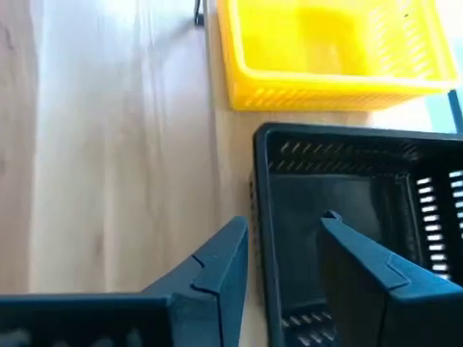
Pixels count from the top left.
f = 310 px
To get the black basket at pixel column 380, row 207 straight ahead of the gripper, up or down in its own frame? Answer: Down
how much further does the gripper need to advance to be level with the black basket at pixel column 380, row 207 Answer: Roughly 0.168 metres
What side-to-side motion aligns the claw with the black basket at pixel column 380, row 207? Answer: 0.107 metres right
